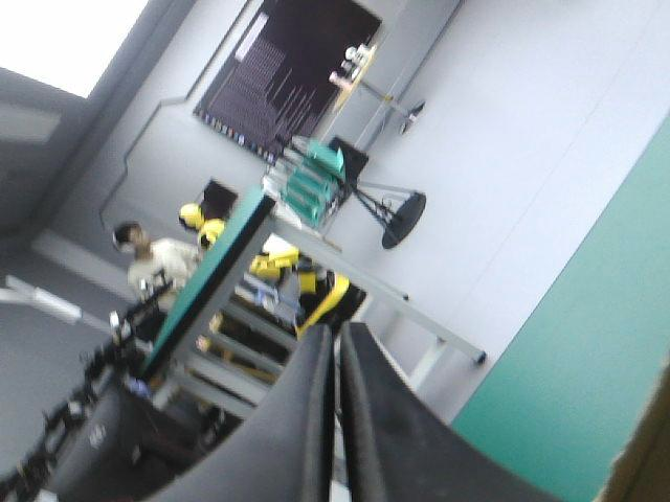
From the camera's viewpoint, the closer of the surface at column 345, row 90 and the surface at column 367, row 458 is the surface at column 367, row 458.
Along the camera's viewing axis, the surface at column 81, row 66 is 370 centimetres out.
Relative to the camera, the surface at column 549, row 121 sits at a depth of 221 centimetres.
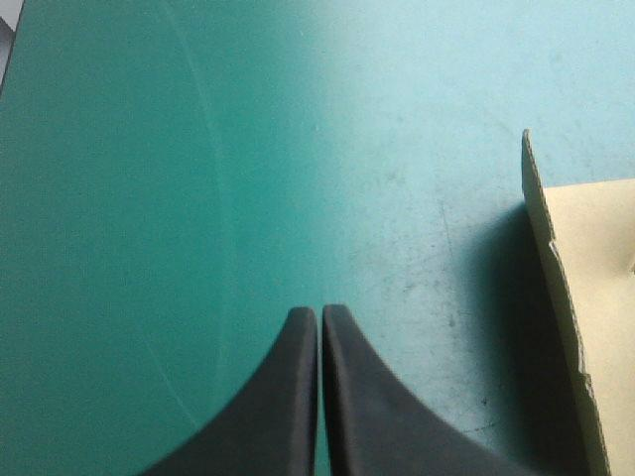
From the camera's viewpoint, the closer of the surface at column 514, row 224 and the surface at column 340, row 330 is the surface at column 340, row 330.
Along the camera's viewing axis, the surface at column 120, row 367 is 30 centimetres out.
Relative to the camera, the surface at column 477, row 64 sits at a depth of 37 centimetres.
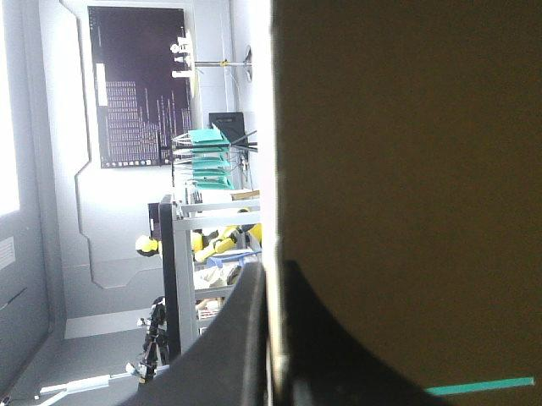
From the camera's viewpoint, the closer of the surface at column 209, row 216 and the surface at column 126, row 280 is the surface at column 209, row 216.
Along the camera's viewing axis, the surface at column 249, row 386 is 6 centimetres out.
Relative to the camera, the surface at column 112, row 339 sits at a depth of 450 centimetres.
